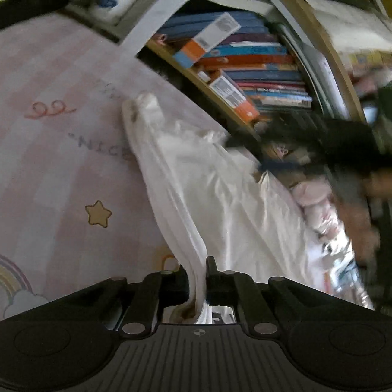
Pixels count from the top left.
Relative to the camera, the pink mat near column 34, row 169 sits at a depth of 149 mm.
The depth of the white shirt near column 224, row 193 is 332 mm.
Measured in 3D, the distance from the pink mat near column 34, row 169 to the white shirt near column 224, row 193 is 252 mm.
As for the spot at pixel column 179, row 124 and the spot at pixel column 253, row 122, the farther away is the spot at pixel column 253, row 122.
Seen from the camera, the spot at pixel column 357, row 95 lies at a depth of 437 mm.
